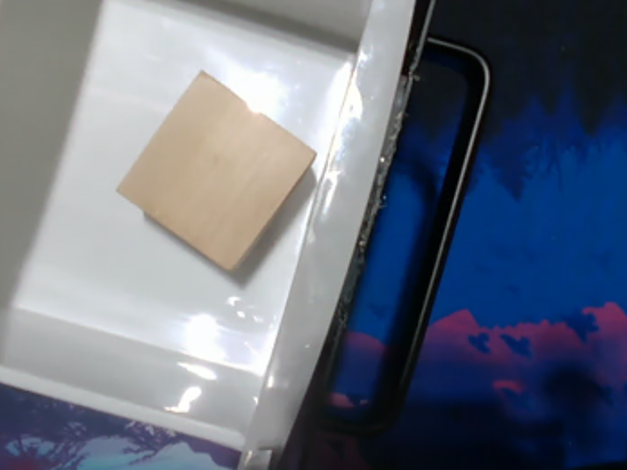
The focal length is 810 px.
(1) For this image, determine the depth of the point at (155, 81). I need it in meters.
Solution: 0.32 m
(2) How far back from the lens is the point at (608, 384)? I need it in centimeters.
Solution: 43 cm
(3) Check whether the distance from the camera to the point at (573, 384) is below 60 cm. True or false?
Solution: true
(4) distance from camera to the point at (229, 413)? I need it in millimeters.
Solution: 257 mm
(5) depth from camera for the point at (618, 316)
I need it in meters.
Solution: 0.43 m
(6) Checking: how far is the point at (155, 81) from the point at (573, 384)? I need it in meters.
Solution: 0.26 m
